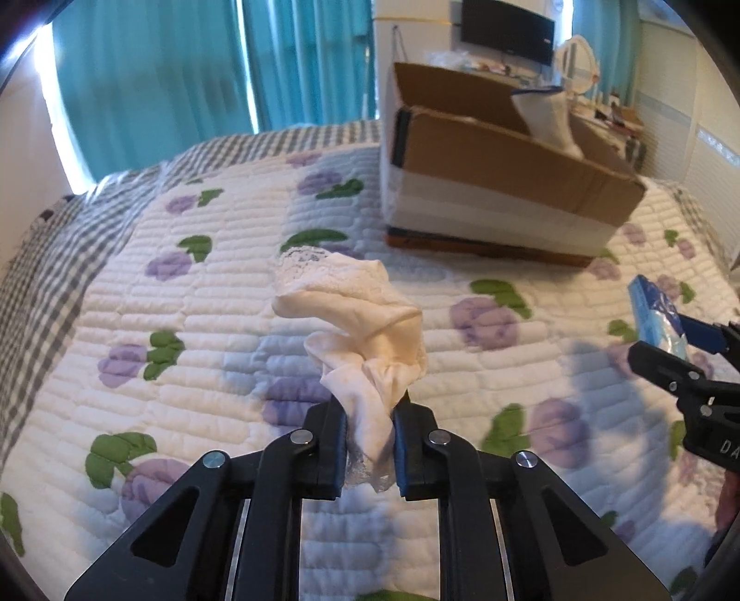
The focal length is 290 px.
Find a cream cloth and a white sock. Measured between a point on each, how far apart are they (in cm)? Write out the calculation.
Cream cloth: pixel (368, 362), depth ≈ 9.6 cm
White sock: pixel (543, 107), depth ≈ 16.9 cm
Gap across the image ≈ 25.3 cm
Depth gap = 16.9 − 9.6 = 7.3 cm
Straight-line distance = √(gap across the image² + depth gap²) = √(25.3² + 7.3²) = 26.3 cm
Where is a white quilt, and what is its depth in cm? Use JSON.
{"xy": [181, 364], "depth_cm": 14.3}
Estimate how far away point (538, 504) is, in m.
0.046
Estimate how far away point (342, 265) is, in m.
0.103
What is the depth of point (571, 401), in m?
0.135
